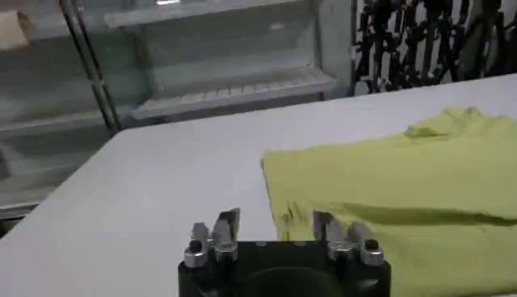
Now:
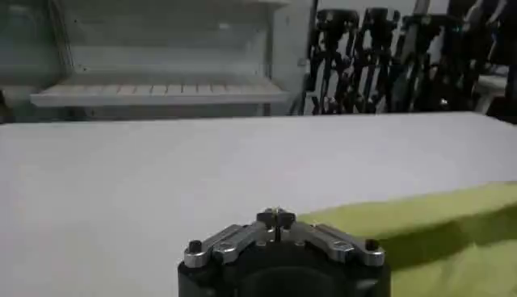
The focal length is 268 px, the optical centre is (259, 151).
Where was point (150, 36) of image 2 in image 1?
[212, 49]
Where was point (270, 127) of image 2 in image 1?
[315, 110]
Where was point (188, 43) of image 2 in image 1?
[244, 49]
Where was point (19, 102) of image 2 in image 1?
[126, 117]
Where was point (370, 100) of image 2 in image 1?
[431, 75]
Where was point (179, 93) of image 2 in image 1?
[240, 93]
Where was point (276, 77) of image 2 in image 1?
[327, 67]
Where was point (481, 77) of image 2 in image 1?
out of view
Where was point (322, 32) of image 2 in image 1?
[370, 15]
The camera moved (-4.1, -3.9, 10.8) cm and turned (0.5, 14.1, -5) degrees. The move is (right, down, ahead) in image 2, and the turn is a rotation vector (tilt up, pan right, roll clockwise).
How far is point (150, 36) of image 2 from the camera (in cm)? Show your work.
In image 1: (212, 49)
Lens distortion: small
With the camera's turn undone = (212, 49) rotated by (-0.5, -14.1, 5) degrees = (150, 37)
Parallax in y = 37 - 36 = 1 px, too small to triangulate
Estimated depth ~ 120.3 cm
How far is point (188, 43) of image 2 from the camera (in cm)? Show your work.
In image 1: (244, 49)
Lens distortion: small
With the camera's turn undone = (244, 49) rotated by (-0.5, -14.1, 5) degrees = (185, 44)
Parallax in x = 185 - 188 = -3 px, too small to triangulate
Estimated depth ~ 125.6 cm
